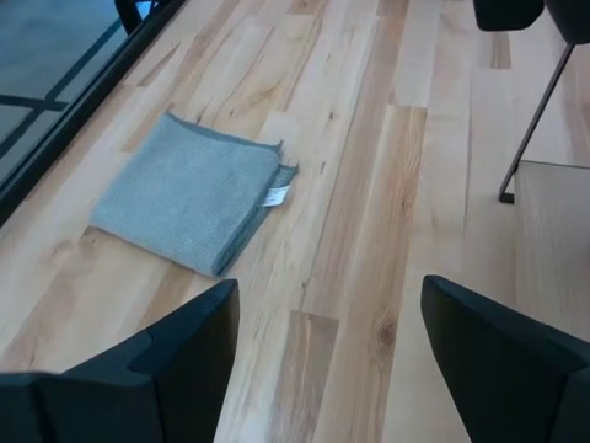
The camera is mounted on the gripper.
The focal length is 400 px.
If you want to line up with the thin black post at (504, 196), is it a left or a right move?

Hmm, right.

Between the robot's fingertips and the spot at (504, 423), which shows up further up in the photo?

The robot's fingertips are further up in the photo.

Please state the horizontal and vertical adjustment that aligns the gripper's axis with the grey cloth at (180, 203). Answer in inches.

Shift 4.6 in left and 2.2 in down.

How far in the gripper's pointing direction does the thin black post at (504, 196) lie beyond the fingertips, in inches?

Something like 10.0 in.

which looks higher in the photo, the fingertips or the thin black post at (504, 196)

The thin black post at (504, 196) is higher in the photo.

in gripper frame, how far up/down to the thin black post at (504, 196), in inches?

Go 1.7 in down.

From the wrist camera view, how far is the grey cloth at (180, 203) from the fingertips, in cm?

About 30.0 cm.

